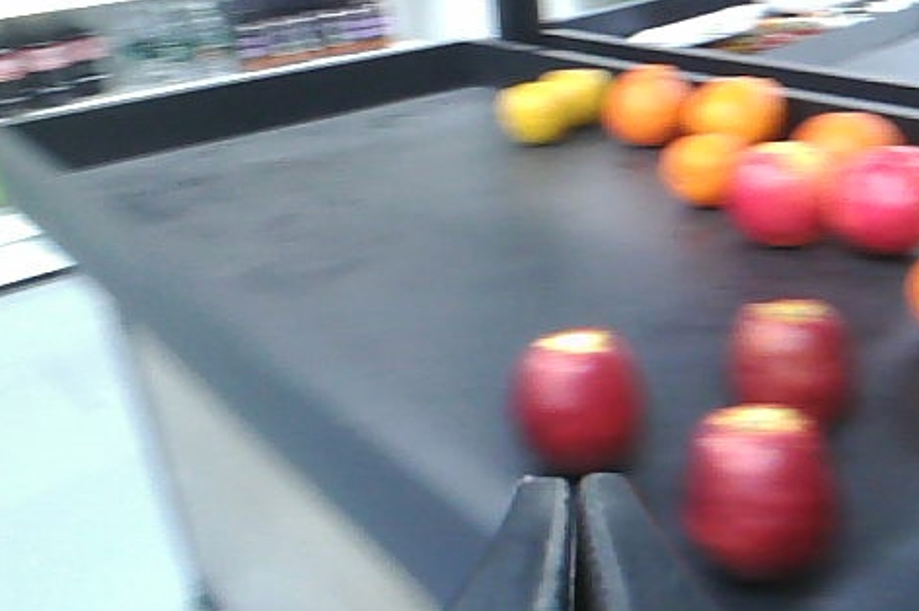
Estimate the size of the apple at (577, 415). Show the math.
Physical size ≈ 8.4 cm
Opposite edges: (577, 329), (577, 473)
Apparent size = 473 - 329 = 144 px
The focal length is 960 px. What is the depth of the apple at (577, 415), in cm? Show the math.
Distance from the camera = focal length × physical size / apparent size = 960 × 8.4 / 144 = 56.0 cm
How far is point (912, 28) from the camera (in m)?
1.676
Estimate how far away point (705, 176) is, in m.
0.963
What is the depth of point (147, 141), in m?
1.272
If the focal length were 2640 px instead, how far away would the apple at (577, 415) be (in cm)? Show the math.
Distance from the camera = focal length × physical size / apparent size = 2640 × 8.4 / 144 = 154.0 cm
